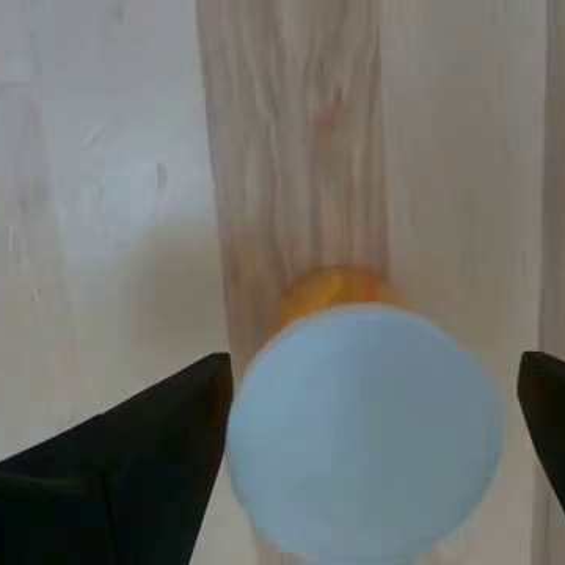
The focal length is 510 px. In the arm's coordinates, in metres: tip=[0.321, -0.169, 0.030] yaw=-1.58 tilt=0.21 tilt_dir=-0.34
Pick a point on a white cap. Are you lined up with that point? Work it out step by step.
White cap: pixel (366, 432)
Going straight down, the gripper lands at: (382, 376)
Error right in the image ≈ -0.007 m
Error up in the image ≈ 0.000 m
Image right, in the arm's axes = (cos(yaw), sin(yaw)) = (cos(-1.58), sin(-1.58)) = (-0.009, -1.000)
Image up, in the arm's axes = (-sin(yaw), cos(yaw)) = (1.000, -0.009)
Move = error right × image right + error up × image up = -0.007 × (-0.009, -1.000) + 0.000 × (1.000, -0.009) = (0.000, 0.007) m
New position = tip + move = (0.321, -0.169) + (0.000, 0.007) = (0.321, -0.162) m
Distance to move = √(0.000² + 0.007²) = 0.007 m
Lined up (within 0.02 m)? 0.007 < 0.02, so yes
